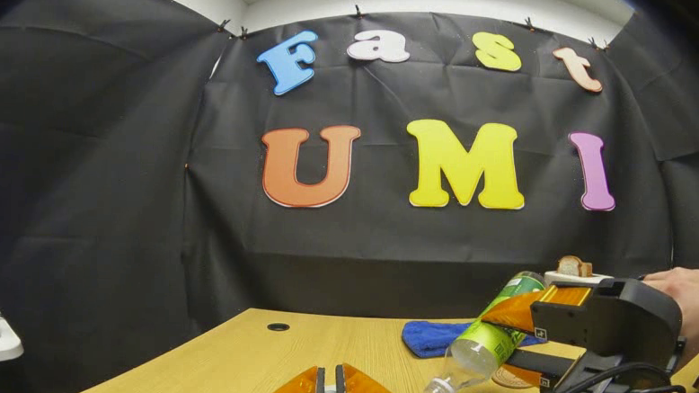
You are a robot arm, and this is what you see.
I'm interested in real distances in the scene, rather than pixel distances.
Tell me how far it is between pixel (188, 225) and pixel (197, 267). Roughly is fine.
0.16 m
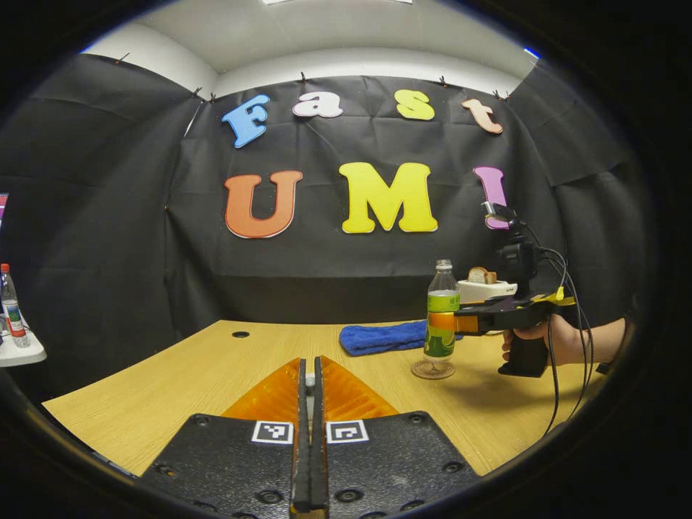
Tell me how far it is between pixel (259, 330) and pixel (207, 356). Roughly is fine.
0.24 m
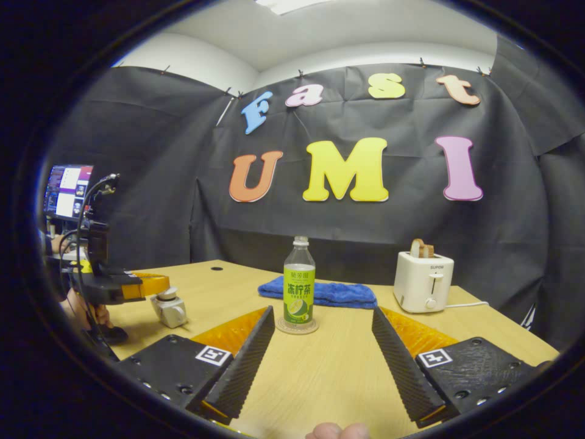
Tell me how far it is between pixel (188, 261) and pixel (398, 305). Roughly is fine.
1.14 m
